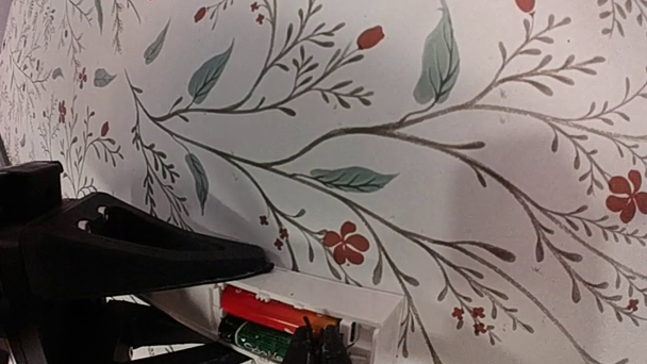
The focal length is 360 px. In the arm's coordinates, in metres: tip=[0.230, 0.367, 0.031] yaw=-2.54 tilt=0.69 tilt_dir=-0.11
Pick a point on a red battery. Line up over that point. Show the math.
Red battery: at (279, 315)
Where the gripper would land: (354, 306)
Error right in the picture ≈ -0.015 m
Error up in the picture ≈ 0.003 m
Picture right, in the arm's axes = (cos(yaw), sin(yaw)) = (cos(-2.54), sin(-2.54)) = (-0.824, -0.566)
Picture up, in the arm's axes = (-sin(yaw), cos(yaw)) = (0.566, -0.824)
Move = error right · picture right + error up · picture up = -0.015 · (-0.824, -0.566) + 0.003 · (0.566, -0.824) = (0.014, 0.006) m
Target = tip + move = (0.230, 0.367) + (0.014, 0.006) = (0.244, 0.373) m
Distance to move = √(0.014² + 0.006²) = 0.015 m
Lined up before the move (within 0.02 m)? 0.015 < 0.02, so yes
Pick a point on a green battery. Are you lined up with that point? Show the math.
Green battery: at (260, 341)
Where the gripper would land: (354, 306)
Error right in the picture ≈ -0.021 m
Error up in the picture ≈ -0.008 m
Picture right, in the arm's axes = (cos(yaw), sin(yaw)) = (cos(-2.54), sin(-2.54)) = (-0.824, -0.566)
Picture up, in the arm's axes = (-sin(yaw), cos(yaw)) = (0.566, -0.824)
Move = error right · picture right + error up · picture up = -0.021 · (-0.824, -0.566) + (-0.008) · (0.566, -0.824) = (0.013, 0.018) m
Target = tip + move = (0.230, 0.367) + (0.013, 0.018) = (0.243, 0.385) m
Distance to move = √(0.013² + 0.018²) = 0.022 m
Lined up (within 0.02 m)? 0.022 ≥ 0.02, so no
